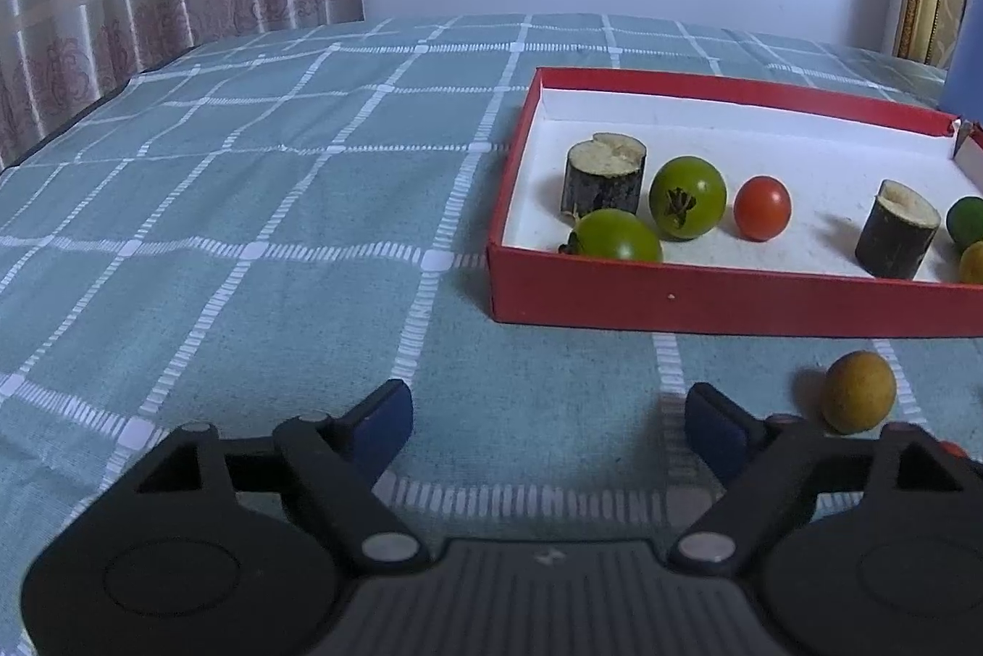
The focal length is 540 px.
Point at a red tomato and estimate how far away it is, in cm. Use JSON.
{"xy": [763, 200], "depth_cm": 21.9}
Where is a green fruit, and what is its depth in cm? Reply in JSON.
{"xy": [687, 193], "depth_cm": 21.3}
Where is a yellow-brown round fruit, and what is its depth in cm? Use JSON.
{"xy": [860, 386], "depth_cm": 14.3}
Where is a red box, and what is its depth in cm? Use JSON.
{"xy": [827, 144], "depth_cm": 31.7}
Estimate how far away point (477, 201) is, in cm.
25.8
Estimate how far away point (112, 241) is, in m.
0.229
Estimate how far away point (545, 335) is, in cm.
18.8
